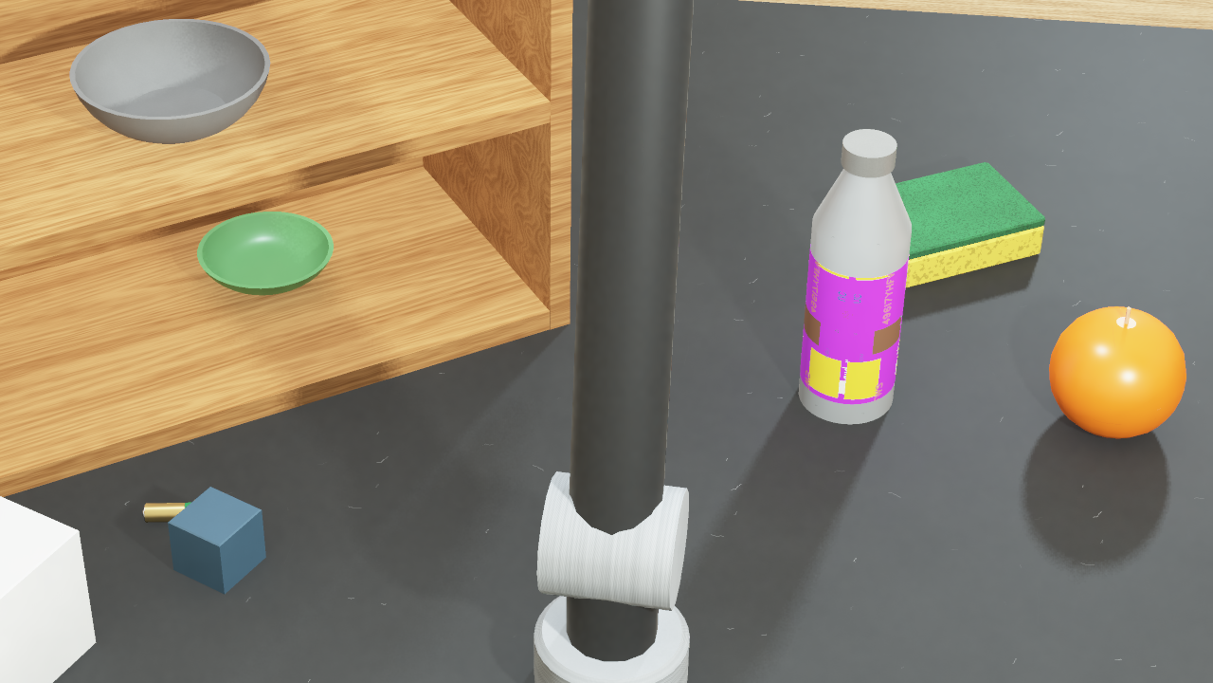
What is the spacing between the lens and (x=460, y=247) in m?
1.525

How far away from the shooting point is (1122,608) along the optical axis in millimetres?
1287

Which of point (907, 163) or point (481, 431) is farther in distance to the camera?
point (907, 163)

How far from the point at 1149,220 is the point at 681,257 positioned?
31.5 centimetres

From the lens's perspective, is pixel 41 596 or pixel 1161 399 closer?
pixel 41 596

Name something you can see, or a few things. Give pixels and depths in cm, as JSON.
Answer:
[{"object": "sponge", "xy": [967, 223], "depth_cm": 152.9}]

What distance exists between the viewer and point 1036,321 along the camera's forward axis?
58.85 inches

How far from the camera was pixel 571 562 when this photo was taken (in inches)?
45.50

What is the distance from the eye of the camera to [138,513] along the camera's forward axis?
1336 millimetres

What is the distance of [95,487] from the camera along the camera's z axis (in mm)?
1353

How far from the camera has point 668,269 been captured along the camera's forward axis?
1.092 m

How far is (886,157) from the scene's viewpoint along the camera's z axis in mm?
1317

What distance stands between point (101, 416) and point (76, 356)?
0.062 m

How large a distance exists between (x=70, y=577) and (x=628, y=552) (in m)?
0.289

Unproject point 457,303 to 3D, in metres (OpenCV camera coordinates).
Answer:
(-0.092, -0.024, 1.477)

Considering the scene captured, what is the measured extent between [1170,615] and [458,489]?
0.398m

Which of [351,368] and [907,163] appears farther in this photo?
[907,163]

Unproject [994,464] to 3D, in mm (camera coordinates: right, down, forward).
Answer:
(224, 71, 1382)
